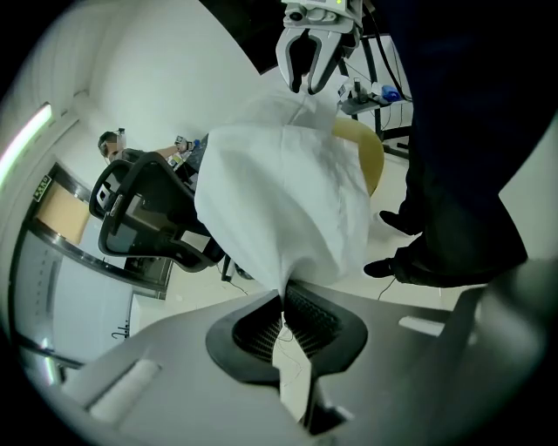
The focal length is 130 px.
**Question:** For this image, determine the depth of the point at (200,255). Tell me briefly.
**Answer:** Roughly 68.8 centimeters from the viewpoint.

**Question:** Which one is farther, camera-wise: the point at (161,221) or the point at (370,147)? Tell me briefly.
**Answer:** Probably the point at (161,221).

**Question:** Give the depth of the point at (210,282) relative to the camera. Tell me briefly.
**Answer:** 126.9 centimeters, roughly.

**Question:** Check if the point at (168,264) is closer to camera than the point at (364,158). (yes/no)
**Answer:** no

**Question:** Compute the depth of the point at (384,247) in camera coordinates. Tell me briefly.
**Answer:** Approximately 73.9 centimeters.

**Question:** For the log: distance between the point at (200,255) and the point at (364,158)? Answer in a sentence.
**Answer:** My estimate is 86.6 centimeters.

